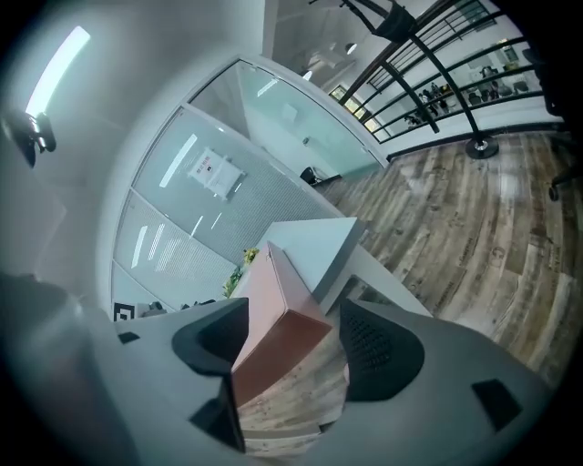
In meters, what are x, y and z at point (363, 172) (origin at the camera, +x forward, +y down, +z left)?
(1.850, -0.905, -1.114)

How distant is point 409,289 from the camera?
1.961ft

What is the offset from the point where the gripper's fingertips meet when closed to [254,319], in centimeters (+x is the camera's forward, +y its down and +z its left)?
(4.0, 5.2, 3.5)

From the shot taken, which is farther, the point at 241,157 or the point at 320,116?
the point at 320,116

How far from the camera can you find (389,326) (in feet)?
0.150

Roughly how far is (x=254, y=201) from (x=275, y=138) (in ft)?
6.698

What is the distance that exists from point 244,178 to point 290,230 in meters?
1.032

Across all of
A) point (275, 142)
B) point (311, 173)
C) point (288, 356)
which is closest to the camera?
point (288, 356)

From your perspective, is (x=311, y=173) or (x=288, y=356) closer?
(x=288, y=356)

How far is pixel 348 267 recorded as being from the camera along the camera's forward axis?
8.93 inches

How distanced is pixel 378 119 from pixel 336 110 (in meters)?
0.577

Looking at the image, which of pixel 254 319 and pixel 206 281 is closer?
pixel 254 319

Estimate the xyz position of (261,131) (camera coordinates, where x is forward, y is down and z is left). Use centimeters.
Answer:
(254.1, -216.3, 59.9)

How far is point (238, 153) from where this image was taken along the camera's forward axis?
120.1cm

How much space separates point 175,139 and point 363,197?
2.245m

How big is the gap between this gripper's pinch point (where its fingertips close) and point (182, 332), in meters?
0.078

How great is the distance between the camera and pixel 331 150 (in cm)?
189.5

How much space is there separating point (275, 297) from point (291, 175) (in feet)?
4.392

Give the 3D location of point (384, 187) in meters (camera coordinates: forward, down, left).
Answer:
(1.269, -0.473, -1.023)

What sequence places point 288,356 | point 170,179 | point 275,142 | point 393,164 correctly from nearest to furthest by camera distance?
point 288,356 < point 170,179 < point 393,164 < point 275,142

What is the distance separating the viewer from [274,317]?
110 mm

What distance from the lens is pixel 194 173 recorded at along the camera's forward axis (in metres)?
1.143

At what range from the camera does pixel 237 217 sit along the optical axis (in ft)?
4.321

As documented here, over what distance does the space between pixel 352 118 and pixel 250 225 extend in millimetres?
1686

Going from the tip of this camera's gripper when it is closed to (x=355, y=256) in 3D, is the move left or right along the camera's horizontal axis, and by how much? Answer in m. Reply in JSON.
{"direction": "right", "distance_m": 0.124}

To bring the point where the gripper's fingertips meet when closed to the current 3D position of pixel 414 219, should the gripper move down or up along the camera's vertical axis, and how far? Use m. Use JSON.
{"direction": "up", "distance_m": 0.141}

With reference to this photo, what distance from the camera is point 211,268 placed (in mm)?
1353
